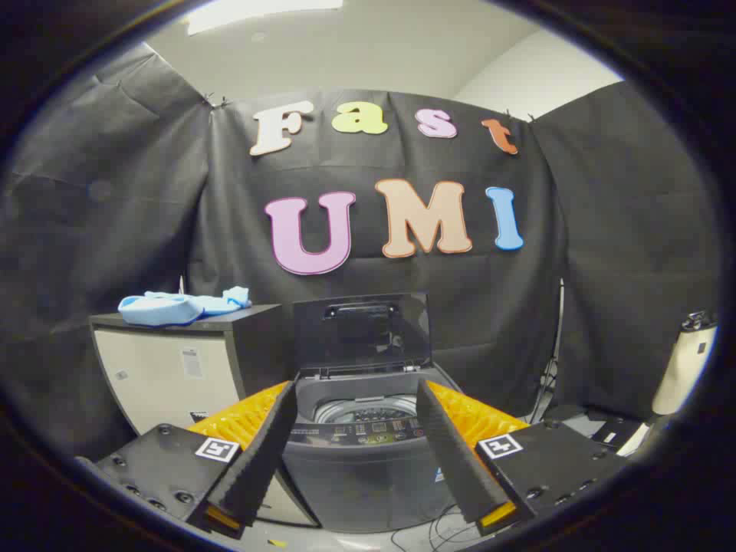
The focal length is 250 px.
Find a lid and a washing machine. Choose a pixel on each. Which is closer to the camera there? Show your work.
Lid: pixel (360, 334), depth ≈ 59.5 cm
Washing machine: pixel (350, 434), depth ≈ 33.2 cm
Compare the depths: 33.2 < 59.5
Closer: washing machine
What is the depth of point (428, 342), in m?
0.601
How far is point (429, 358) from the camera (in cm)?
60.0
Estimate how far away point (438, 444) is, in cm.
9.0
